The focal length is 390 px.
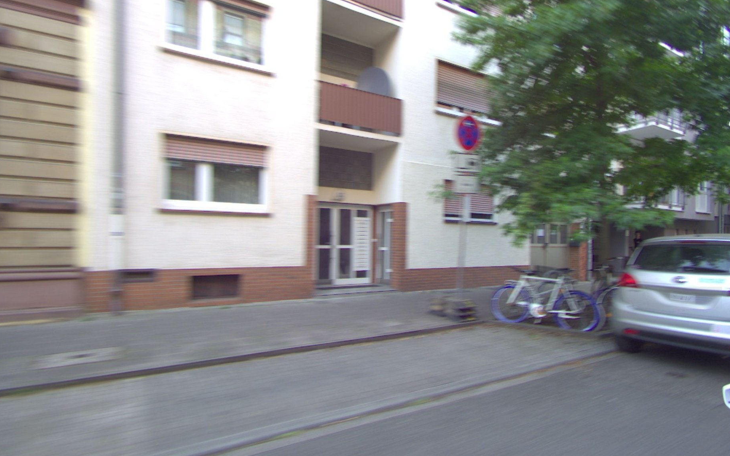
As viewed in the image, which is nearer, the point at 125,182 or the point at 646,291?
the point at 646,291

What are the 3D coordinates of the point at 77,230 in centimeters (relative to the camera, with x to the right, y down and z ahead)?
(-470, 4, 636)

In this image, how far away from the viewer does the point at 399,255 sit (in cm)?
968

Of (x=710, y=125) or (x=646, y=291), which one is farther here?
(x=710, y=125)

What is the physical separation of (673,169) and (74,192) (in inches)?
438

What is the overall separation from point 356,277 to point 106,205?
5979 millimetres

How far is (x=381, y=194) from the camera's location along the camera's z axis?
10289 mm

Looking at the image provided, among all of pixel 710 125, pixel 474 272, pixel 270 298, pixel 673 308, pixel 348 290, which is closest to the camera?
pixel 673 308

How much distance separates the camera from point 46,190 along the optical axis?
20.1ft

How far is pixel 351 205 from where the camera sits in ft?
34.4

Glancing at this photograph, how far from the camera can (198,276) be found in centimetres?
740

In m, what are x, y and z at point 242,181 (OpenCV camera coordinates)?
(-2.57, -0.94, 8.18)

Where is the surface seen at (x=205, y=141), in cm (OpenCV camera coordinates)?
(-304, -158, 747)

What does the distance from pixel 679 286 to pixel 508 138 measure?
4.31m

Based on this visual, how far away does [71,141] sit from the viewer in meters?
6.29

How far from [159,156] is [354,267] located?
5428 millimetres

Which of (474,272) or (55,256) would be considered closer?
(55,256)

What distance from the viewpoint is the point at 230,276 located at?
25.2 ft

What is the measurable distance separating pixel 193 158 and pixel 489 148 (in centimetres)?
600

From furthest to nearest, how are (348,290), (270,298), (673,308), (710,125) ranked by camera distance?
(348,290)
(270,298)
(710,125)
(673,308)

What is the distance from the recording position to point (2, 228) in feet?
19.1

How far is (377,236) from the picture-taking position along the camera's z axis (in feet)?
35.3

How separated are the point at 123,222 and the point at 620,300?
25.4ft
